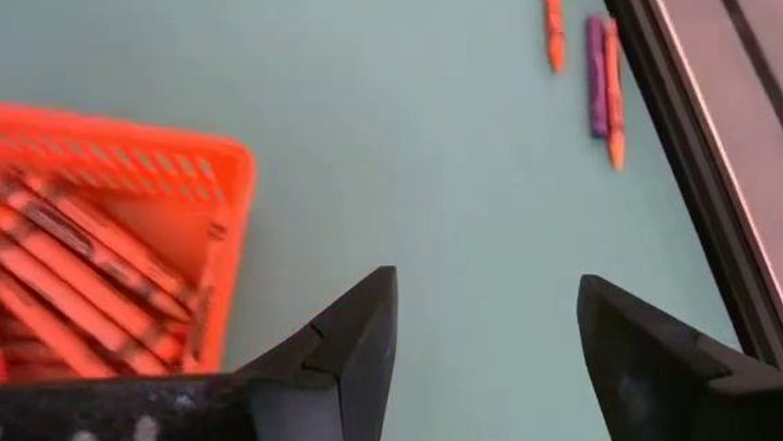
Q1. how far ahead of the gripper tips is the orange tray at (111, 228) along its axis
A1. Along the tool axis, the orange tray at (111, 228) sits beyond the tool tip by 6.6 cm.

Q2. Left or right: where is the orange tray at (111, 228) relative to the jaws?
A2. To line up with the orange tray at (111, 228), the gripper must shift left.

